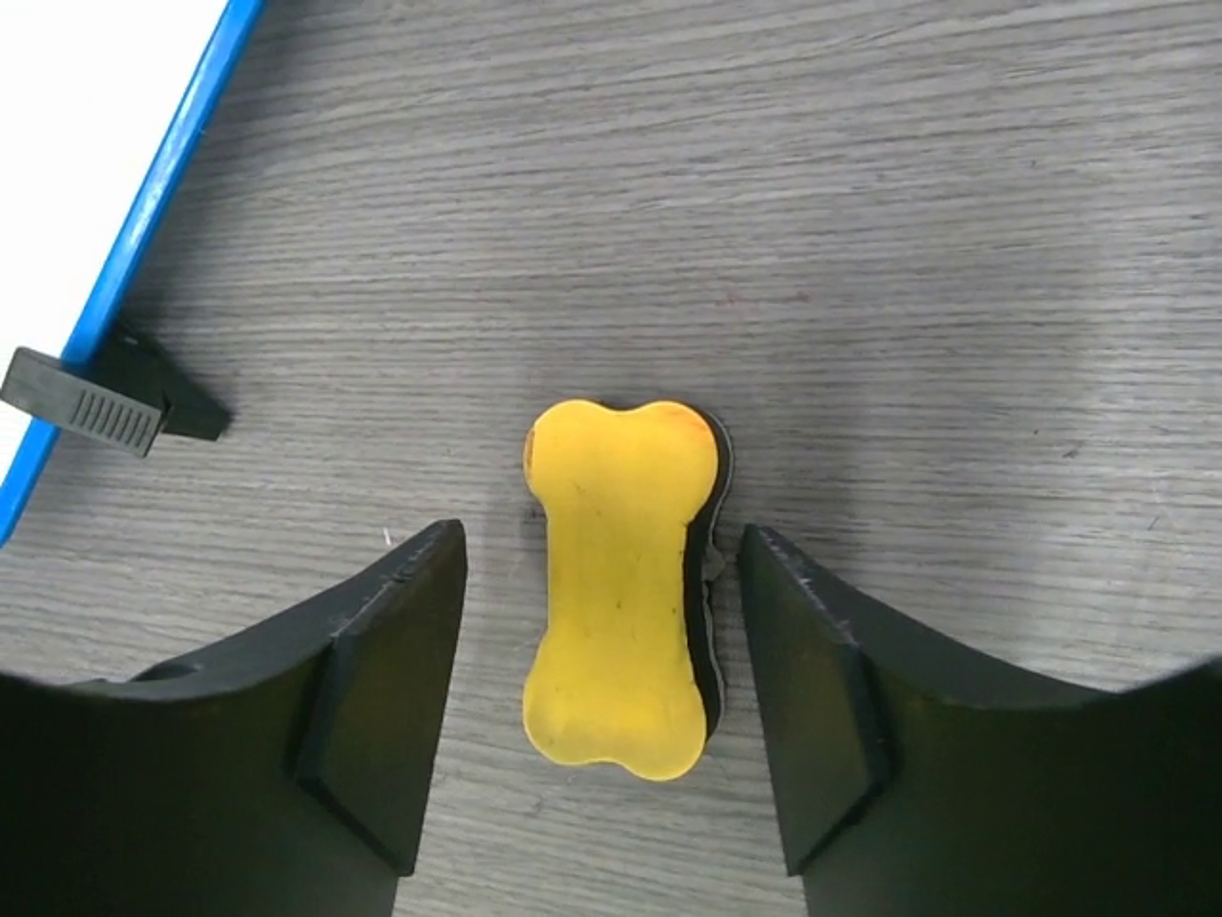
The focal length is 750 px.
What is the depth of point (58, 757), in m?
0.045
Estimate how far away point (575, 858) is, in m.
0.167
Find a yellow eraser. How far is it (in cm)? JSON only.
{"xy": [625, 482], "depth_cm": 14.0}
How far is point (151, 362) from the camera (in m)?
0.193
